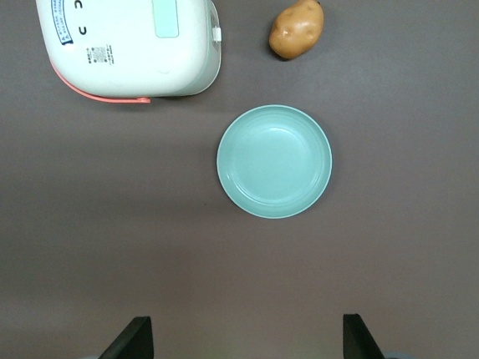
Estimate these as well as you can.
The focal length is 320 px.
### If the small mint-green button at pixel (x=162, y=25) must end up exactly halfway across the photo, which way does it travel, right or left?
right

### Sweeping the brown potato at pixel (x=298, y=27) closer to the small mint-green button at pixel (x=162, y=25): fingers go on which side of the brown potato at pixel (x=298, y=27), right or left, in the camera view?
right

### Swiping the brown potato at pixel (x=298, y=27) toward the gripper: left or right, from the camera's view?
left

